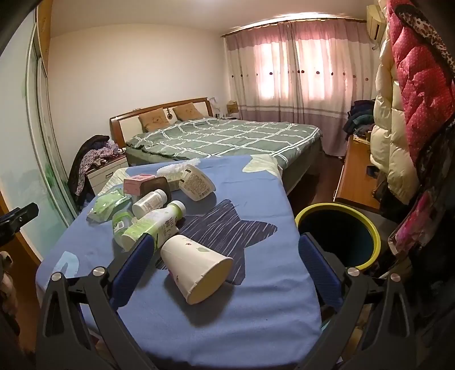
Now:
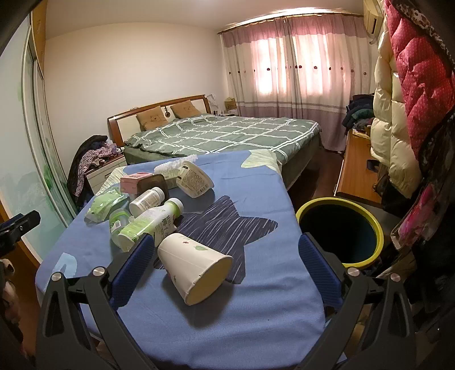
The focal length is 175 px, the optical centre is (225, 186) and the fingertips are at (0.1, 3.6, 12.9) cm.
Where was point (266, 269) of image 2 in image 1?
[265, 271]
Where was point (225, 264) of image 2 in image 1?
[226, 265]
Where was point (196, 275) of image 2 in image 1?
[198, 275]
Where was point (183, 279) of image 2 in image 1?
[185, 279]
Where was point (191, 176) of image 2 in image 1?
[194, 179]
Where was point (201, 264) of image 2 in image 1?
[203, 265]
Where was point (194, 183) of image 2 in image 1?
[196, 186]
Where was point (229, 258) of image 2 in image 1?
[230, 260]
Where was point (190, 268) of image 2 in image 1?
[192, 268]
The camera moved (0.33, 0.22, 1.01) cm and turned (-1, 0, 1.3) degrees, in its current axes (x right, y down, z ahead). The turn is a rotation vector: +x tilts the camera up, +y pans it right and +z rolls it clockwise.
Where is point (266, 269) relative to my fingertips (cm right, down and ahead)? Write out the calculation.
In image 1: (265, 271)
Lens distortion: too large to triangulate
Estimated depth ≈ 23.0 cm
Right of the camera ≈ 6.0 cm
Down from the camera ≈ 12.1 cm
From the fingertips = (right, down, depth) - fingertips = (6.0, 12.1, 23.0) - (0.1, 3.6, 12.9) = (5.9, 8.5, 10.1) cm
Would the fingertips close on that exact spot? no
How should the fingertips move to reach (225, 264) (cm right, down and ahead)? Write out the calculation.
In image 1: (226, 265)
Lens distortion: small
With the camera's turn undone = (226, 265) rotated by (1, 0, -1.3) degrees = (228, 261)
Disparity in x = 228 - 225 = 3 px, too small to triangulate
Estimated depth ≈ 20.5 cm
Right of the camera ≈ -0.1 cm
Down from the camera ≈ 9.9 cm
From the fingertips = (right, down, depth) - fingertips = (-0.1, 9.9, 20.5) - (0.1, 3.6, 12.9) = (-0.2, 6.3, 7.6) cm
Would the fingertips close on that exact spot? no
